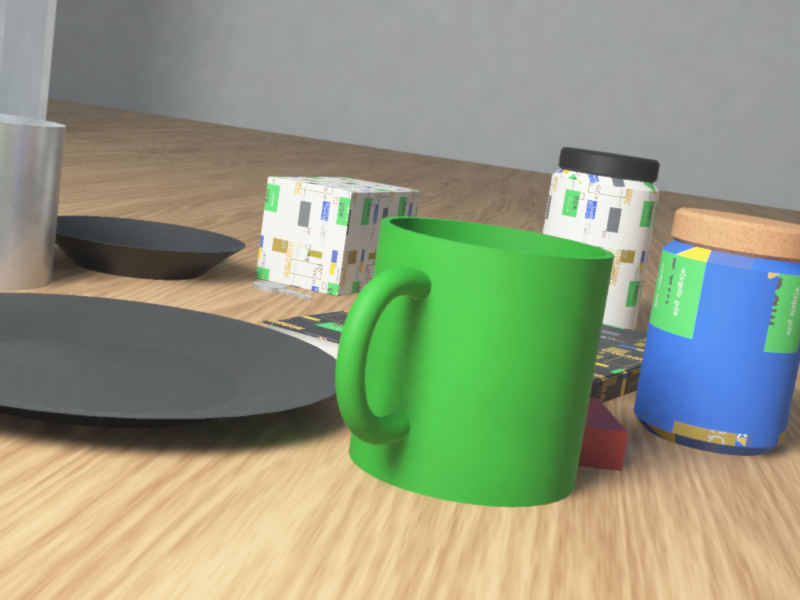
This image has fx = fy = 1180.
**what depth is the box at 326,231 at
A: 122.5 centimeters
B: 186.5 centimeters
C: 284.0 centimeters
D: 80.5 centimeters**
D: 80.5 centimeters

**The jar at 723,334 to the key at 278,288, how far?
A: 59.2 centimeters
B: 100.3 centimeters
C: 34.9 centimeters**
C: 34.9 centimeters

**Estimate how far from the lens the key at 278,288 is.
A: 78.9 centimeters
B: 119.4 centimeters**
A: 78.9 centimeters

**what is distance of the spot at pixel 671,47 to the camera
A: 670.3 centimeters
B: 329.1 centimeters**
B: 329.1 centimeters

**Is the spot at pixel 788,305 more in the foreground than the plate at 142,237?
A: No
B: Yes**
B: Yes

